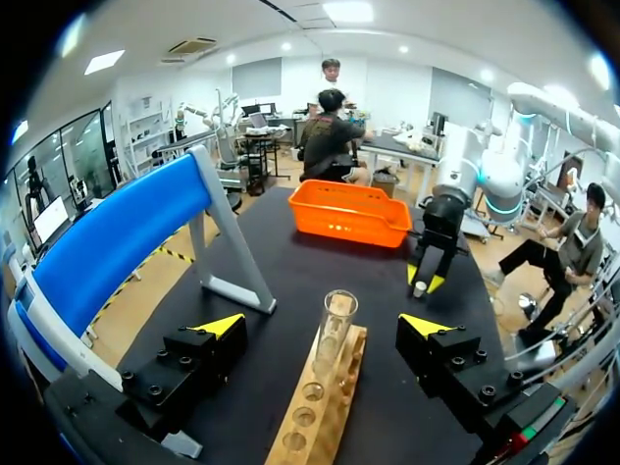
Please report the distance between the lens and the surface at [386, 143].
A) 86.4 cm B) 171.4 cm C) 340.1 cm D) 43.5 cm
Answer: B
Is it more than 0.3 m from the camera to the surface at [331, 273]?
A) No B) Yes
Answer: B
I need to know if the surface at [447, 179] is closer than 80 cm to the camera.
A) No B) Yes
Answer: B
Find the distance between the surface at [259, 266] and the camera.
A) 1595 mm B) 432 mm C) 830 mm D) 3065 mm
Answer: B
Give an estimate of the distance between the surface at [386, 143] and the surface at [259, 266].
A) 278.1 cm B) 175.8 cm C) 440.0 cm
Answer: B
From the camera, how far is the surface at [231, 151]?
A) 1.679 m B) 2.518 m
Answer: B
